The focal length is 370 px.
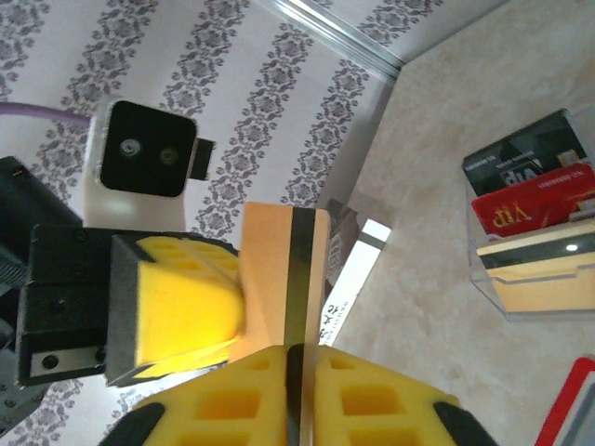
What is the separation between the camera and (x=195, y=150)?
0.617ft

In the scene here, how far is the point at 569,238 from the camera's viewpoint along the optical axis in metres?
0.228

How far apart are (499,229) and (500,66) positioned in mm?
251

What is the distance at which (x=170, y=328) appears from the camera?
116 millimetres

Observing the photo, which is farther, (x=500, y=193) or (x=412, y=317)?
(x=412, y=317)

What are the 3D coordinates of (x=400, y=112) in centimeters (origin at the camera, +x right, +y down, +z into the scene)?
(17.5, -19.5, 62.4)

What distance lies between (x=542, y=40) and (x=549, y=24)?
0.018 metres

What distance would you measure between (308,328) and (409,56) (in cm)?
72.8

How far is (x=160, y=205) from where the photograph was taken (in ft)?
0.606

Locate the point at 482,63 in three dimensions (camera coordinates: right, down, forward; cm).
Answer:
(23.5, -20.8, 46.1)

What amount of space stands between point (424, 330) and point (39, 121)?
63.4 centimetres

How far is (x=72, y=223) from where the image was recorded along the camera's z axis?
0.219 metres

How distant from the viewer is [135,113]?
0.543 ft

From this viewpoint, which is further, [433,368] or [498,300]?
[433,368]

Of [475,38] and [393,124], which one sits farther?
[393,124]

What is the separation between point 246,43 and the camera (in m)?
0.665

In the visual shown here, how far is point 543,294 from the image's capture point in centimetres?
25.4

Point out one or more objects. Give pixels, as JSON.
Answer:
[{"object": "clear stand", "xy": [483, 274]}]
